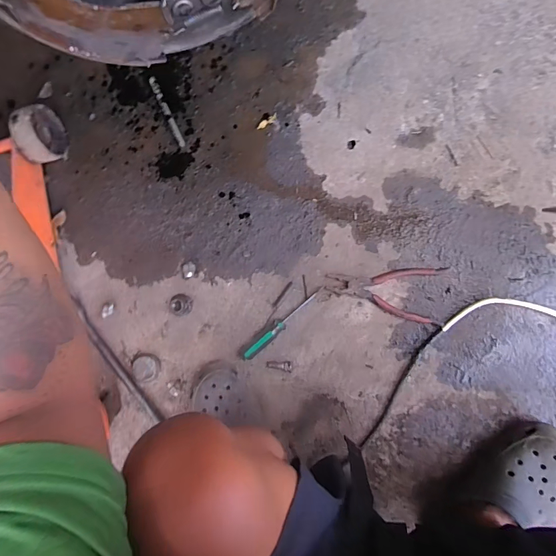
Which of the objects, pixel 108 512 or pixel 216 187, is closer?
pixel 108 512

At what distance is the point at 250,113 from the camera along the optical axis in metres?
0.678

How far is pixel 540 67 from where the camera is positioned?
61.2cm

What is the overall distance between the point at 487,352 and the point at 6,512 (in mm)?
633

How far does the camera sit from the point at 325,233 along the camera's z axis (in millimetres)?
655

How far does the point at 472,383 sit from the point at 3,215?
0.648m

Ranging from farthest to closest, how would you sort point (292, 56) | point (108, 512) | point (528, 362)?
1. point (292, 56)
2. point (528, 362)
3. point (108, 512)

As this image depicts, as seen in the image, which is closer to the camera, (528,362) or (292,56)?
(528,362)

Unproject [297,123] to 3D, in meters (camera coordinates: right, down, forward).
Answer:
(0.034, -0.273, 0.666)

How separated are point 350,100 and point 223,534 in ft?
2.125

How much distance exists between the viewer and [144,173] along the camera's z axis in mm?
711

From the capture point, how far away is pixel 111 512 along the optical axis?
20.9cm

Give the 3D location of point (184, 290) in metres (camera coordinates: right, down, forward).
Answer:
(-0.170, 0.022, 0.687)

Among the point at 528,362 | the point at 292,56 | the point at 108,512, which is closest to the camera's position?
the point at 108,512

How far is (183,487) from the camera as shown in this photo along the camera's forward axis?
9.29 inches

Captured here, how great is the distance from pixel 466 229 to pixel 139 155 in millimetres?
601

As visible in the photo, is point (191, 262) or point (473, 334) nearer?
point (473, 334)

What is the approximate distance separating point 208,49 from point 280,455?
698mm

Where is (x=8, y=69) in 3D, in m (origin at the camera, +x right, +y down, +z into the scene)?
(-0.550, -0.426, 0.769)

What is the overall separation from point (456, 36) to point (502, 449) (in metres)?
0.669

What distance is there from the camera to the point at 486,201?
0.618 meters

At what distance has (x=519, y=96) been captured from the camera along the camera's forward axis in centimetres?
61.7

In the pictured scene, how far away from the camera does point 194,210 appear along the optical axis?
0.694 meters
